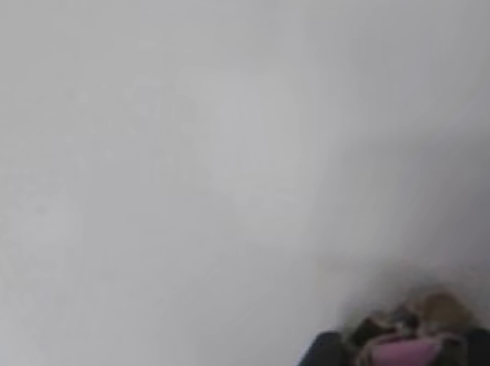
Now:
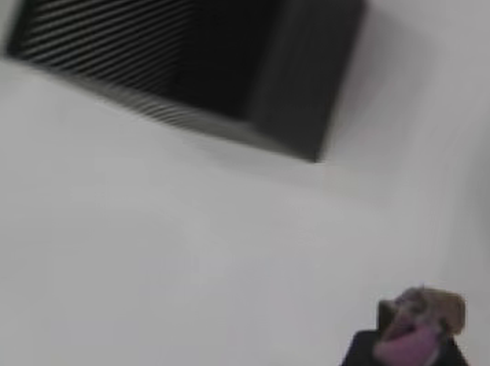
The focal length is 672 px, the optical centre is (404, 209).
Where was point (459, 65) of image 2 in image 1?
out of view
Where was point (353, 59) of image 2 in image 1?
out of view
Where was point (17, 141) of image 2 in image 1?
out of view
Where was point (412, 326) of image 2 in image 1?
on the gripper
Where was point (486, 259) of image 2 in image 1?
out of view
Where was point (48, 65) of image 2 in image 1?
out of view
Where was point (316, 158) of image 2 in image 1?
out of view
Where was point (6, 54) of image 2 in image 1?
out of view
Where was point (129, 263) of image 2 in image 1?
out of view
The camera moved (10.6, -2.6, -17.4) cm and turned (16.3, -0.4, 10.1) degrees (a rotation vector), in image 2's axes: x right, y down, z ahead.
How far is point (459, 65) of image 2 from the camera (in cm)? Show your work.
Same point in image 1: out of view, so can't triangulate
Depth by eye ≈ 28.1 cm
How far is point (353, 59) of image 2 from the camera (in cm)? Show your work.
Same point in image 1: out of view, so can't triangulate
Depth by eye ≈ 28.4 cm
